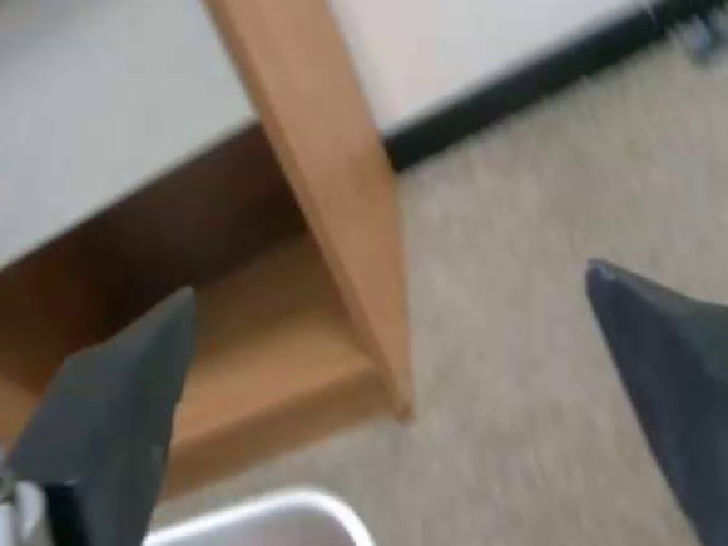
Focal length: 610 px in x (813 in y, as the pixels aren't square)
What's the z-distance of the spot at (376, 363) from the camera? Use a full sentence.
The spot at (376, 363) has a depth from the camera of 58.9 centimeters.
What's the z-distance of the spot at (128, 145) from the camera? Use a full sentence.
The spot at (128, 145) has a depth from the camera of 46.3 centimeters.
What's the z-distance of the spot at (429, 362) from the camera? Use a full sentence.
The spot at (429, 362) has a depth from the camera of 64.8 centimeters.
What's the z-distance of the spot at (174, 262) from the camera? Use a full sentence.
The spot at (174, 262) has a depth from the camera of 85.6 centimeters.
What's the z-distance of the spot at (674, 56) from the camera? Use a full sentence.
The spot at (674, 56) has a depth from the camera of 76.1 centimeters.
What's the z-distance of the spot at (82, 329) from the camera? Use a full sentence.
The spot at (82, 329) has a depth from the camera of 75.2 centimeters.
